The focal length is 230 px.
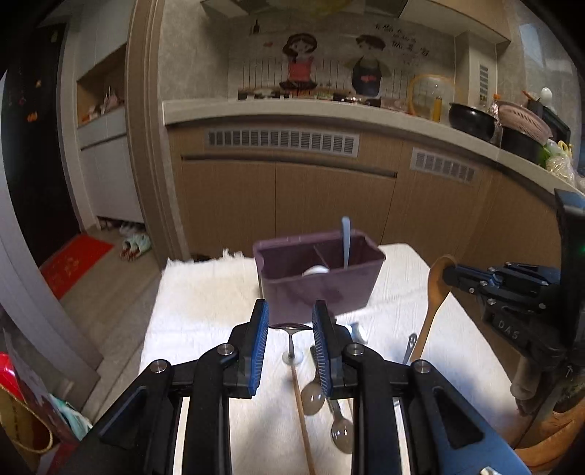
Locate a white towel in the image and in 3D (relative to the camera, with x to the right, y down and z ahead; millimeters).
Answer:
(204, 310), at (-147, 106, 354)

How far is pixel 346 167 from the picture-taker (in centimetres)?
74.2

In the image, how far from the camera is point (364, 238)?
1.202 ft

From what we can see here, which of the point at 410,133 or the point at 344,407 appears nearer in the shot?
the point at 344,407

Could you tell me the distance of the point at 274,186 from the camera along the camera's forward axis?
33.32 inches

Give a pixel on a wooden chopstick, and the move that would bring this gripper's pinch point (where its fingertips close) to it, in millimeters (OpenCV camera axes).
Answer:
[301, 413], offset (13, 169, 94)

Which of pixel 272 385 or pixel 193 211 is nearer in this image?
pixel 272 385

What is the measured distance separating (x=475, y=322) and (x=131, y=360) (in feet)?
4.722

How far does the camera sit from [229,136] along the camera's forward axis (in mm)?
767

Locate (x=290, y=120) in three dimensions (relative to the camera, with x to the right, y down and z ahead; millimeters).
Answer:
(-2, -442, 689)

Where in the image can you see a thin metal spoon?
(290, 329)

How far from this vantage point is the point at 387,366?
6.9 cm

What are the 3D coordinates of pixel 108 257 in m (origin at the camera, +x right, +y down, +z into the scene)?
(-1.322, 0.068, 1.229)

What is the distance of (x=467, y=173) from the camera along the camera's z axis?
0.615 m

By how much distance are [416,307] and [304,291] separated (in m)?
0.237

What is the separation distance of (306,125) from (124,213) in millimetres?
1505

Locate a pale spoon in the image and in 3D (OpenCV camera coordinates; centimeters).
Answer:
(345,241), at (8.9, -1.2, 36.4)

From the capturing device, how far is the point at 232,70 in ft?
3.469

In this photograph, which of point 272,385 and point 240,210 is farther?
point 240,210

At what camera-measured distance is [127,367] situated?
65.6 centimetres

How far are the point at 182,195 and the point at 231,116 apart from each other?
468 millimetres

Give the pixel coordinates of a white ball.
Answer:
(297, 356)

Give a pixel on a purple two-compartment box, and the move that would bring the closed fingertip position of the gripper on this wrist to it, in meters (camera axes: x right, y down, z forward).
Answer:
[318,288], offset (0.037, 0.020, 0.173)
